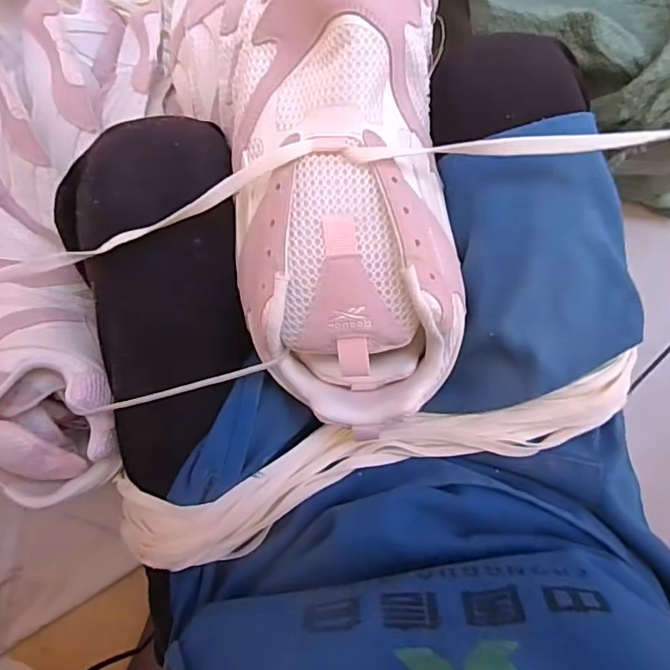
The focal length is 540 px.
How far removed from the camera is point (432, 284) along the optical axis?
0.878 feet

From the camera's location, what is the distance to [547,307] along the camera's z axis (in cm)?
32.0

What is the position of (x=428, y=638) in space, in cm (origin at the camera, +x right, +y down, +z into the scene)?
(4.6, 14.7, 26.3)

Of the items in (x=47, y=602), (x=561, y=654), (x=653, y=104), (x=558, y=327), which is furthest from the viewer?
(x=47, y=602)

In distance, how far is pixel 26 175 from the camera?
38.7cm

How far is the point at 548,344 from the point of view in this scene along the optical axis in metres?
0.324

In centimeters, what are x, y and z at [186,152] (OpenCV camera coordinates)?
(-8.2, -10.0, 29.8)

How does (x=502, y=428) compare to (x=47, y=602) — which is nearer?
(x=502, y=428)

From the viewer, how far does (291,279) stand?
0.270m

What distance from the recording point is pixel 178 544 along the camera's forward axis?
0.327 m

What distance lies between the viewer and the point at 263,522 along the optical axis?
0.338 metres

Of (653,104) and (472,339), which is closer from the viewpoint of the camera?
(472,339)

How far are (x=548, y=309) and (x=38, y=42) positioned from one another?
41.5 centimetres

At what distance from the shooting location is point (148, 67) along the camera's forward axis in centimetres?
43.9

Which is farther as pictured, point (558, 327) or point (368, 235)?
point (558, 327)

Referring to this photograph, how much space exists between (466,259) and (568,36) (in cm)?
24.2

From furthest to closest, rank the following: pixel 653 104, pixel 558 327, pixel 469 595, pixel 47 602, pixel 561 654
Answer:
pixel 47 602 > pixel 653 104 > pixel 558 327 > pixel 469 595 > pixel 561 654

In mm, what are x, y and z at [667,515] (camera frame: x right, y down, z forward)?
(538, 293, 879)

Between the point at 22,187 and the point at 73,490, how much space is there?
22.3 cm

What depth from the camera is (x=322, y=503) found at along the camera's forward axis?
33.7 centimetres

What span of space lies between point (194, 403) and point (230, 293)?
0.230ft

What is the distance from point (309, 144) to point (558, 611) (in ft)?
0.846

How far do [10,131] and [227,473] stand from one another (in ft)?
0.951
